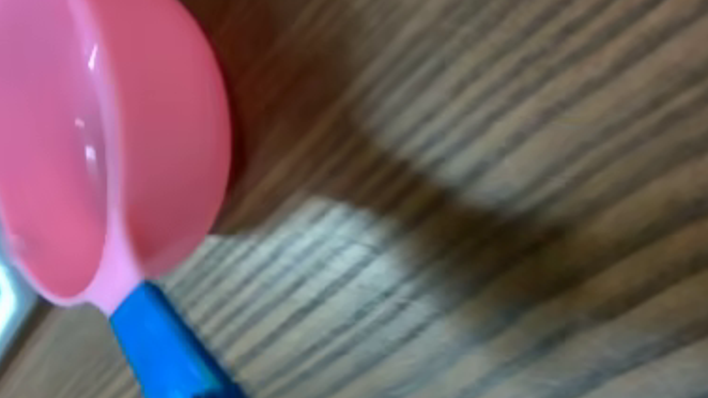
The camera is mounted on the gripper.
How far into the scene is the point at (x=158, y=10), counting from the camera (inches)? 4.8
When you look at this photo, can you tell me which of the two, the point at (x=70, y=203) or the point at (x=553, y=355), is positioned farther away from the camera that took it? point at (x=70, y=203)
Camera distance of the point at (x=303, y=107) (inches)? 5.2
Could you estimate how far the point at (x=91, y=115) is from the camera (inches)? 5.8
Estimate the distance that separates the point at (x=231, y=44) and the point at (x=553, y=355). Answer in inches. 3.7
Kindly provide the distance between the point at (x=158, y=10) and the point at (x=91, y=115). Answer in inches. 1.5
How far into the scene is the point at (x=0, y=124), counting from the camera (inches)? 5.6
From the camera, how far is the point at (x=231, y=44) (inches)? 5.5
